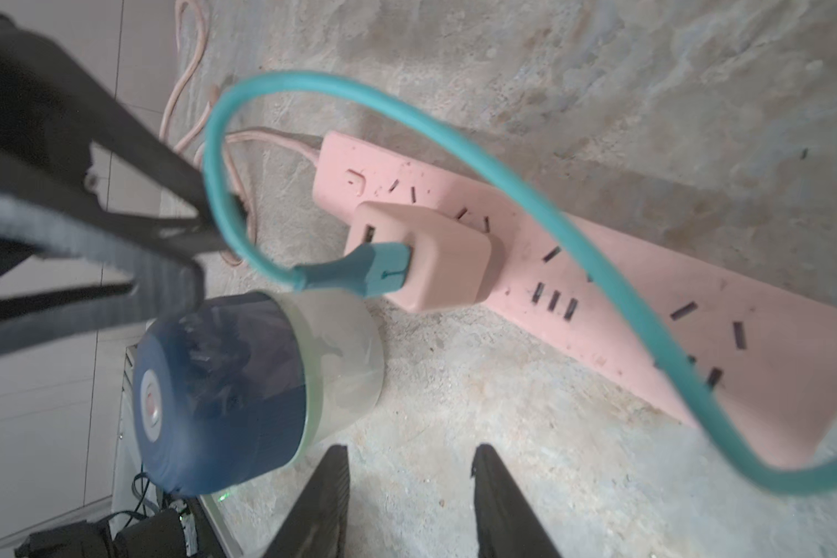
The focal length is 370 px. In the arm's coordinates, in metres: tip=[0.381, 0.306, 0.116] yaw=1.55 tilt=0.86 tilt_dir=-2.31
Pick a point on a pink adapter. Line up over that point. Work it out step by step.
Pink adapter: pixel (780, 351)
Where the gripper would land: (552, 380)
Error right in the picture ≈ 0.073 m
Error up in the picture ≈ 0.027 m
Picture right, in the arm's axes = (cos(yaw), sin(yaw)) = (cos(1.55), sin(1.55)) = (0.021, 1.000)
Picture up, in the arm's axes = (-sin(yaw), cos(yaw)) = (-1.000, 0.021)
Move = error right * picture right + error up * picture up = 0.073 * (0.021, 1.000) + 0.027 * (-1.000, 0.021) = (-0.025, 0.074) m
Goal = tip + move = (0.381, 0.306) + (-0.025, 0.074) = (0.356, 0.380) m
Distance to move = sqrt((-0.025)^2 + 0.074^2) = 0.078 m
Lined up to begin with (within 0.02 m)? 0.078 >= 0.02, so no
